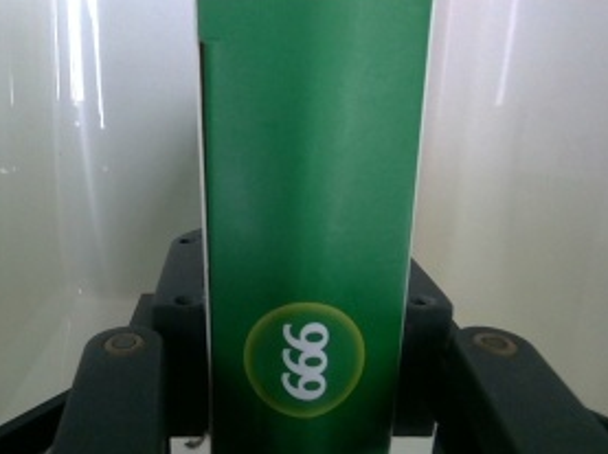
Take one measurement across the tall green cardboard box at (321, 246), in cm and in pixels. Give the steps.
Physical span ≈ 2.8 cm
Edges: (207, 246), (409, 246)
Apparent span = 409 - 207 = 202 px
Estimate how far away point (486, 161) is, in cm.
21.0
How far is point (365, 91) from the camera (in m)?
0.061
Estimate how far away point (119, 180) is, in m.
0.200
